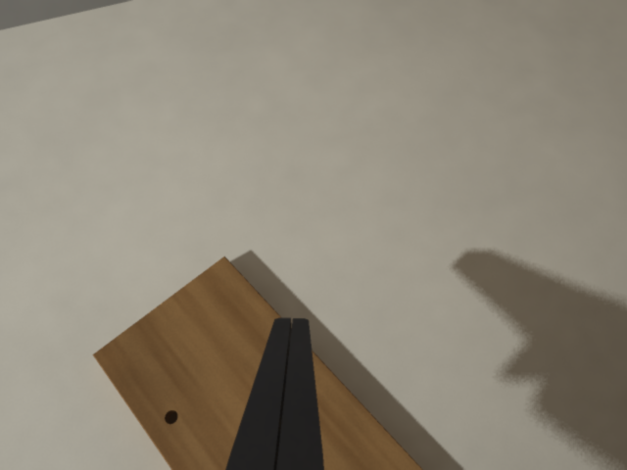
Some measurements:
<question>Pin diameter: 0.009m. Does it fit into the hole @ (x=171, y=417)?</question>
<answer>no</answer>
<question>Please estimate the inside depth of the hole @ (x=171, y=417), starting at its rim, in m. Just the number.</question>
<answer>0.007</answer>
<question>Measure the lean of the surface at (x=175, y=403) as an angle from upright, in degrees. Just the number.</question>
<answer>90</answer>
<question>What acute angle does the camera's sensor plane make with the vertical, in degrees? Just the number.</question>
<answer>60</answer>
